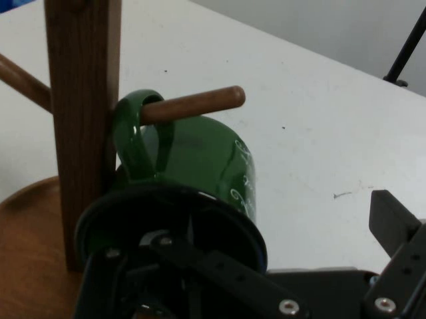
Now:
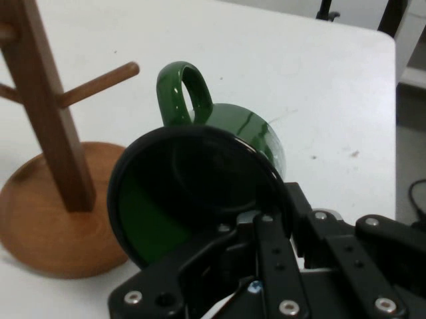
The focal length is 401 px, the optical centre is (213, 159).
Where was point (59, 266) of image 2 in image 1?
out of view
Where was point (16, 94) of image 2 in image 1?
[49, 97]
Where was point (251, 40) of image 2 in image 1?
[320, 93]
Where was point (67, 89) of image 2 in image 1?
hidden
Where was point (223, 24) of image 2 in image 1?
[289, 69]
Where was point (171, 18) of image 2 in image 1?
[232, 49]
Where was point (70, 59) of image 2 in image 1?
hidden
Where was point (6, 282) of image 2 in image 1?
out of view
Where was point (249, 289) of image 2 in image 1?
on the gripper
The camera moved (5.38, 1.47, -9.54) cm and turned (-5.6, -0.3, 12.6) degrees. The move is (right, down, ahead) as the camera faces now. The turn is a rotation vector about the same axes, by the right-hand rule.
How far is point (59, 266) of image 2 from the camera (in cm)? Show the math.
In image 1: out of view, so can't triangulate
Estimated depth ≈ 32.6 cm
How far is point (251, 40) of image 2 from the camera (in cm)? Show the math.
In image 1: (320, 93)
Lens distortion: small
Corrected for the turn = (320, 93) rotated by (5.6, 0.3, -12.6) degrees = (303, 29)
Parallax in x = 303 - 251 = 52 px
Pixels from centre = 303 - 213 = 90 px
Depth = (focal length × move right - pixels from centre × move ahead) / parallax = (401 × 5.38 - 90 × (-9.54)) / 52 = (2157.38 - (-858.6)) / 52 = 3015.98 / 52 = 58.0 cm
